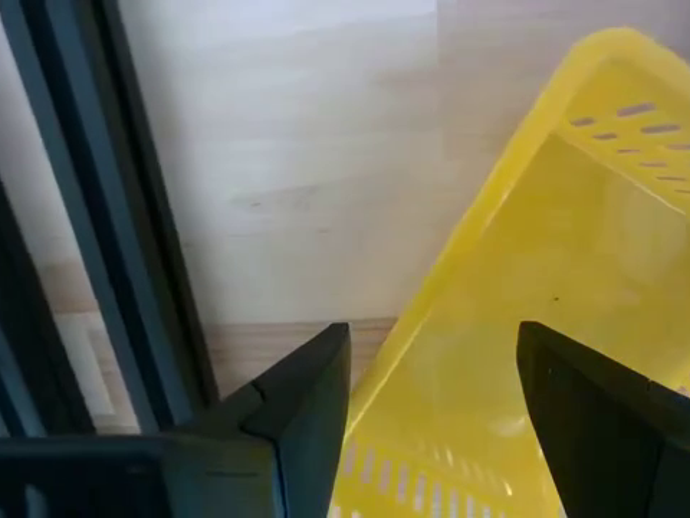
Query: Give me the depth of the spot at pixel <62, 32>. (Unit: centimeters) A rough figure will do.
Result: 13 centimeters
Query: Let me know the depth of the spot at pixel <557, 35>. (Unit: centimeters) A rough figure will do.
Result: 12 centimeters
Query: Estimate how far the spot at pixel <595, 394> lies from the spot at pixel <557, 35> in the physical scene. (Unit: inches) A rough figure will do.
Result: 4 inches
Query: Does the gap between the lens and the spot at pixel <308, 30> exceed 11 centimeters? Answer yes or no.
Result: yes
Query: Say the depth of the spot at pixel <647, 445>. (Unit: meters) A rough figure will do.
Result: 0.06 meters
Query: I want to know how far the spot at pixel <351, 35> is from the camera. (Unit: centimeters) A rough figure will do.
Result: 13 centimeters
